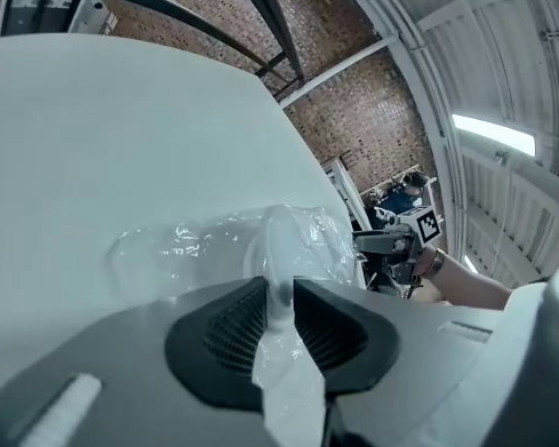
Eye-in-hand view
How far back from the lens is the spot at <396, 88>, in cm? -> 184.6
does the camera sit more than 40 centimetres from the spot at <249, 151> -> No
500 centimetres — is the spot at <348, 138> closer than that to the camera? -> Yes
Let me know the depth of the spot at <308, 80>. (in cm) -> 206.1
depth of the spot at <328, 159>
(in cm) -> 278.7
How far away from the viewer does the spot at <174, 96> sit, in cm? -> 12.7
